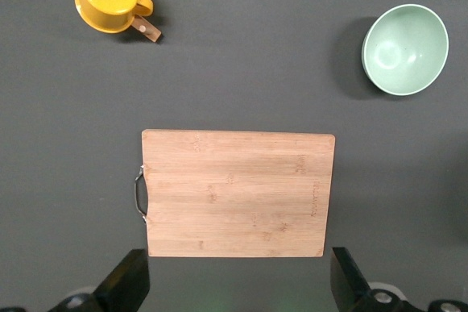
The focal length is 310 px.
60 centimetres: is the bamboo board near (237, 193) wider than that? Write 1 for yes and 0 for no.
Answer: 0
